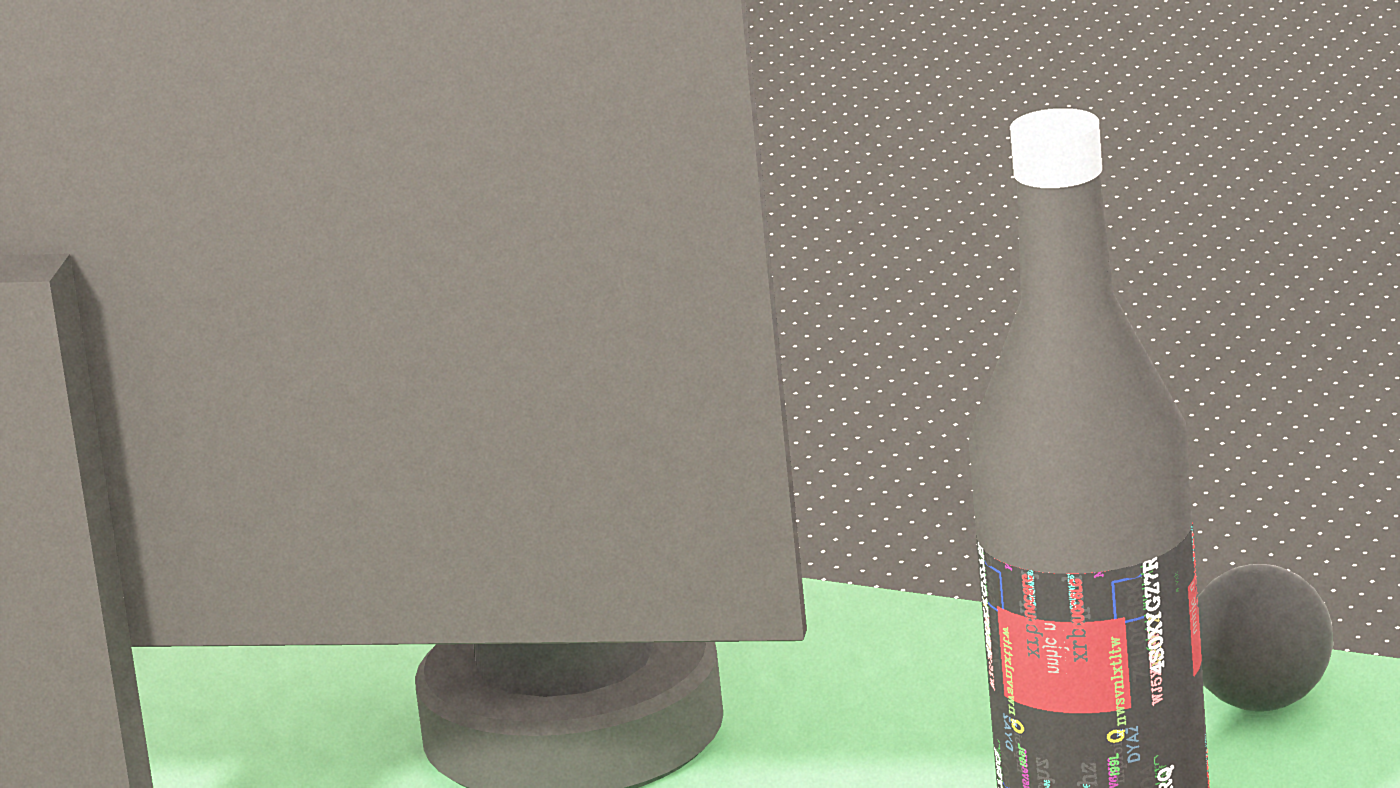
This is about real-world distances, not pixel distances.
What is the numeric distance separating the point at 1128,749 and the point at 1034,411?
129 millimetres

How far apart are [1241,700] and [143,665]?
463 mm

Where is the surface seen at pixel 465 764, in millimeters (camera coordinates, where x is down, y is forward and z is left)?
(143, 1979, 90)

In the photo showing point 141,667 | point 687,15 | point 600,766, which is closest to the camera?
point 687,15

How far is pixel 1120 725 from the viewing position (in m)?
1.79

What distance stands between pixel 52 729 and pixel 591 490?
21.7cm

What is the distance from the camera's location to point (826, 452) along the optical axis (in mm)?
4562

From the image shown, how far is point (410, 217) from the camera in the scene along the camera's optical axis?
1.75 metres

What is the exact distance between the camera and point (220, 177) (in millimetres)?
1760

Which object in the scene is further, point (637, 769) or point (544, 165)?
point (637, 769)

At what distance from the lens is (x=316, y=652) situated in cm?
211.4

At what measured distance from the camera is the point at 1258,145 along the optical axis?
5.15m

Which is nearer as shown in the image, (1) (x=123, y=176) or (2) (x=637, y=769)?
(1) (x=123, y=176)

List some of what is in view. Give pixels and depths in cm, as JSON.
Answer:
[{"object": "bottle", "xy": [1083, 508], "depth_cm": 175.6}]

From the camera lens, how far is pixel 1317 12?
5.49m

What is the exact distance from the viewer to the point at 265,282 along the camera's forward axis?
5.818 feet

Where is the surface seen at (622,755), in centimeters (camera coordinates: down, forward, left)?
(13.8, 196.5, 3.0)

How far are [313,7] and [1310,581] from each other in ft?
8.52
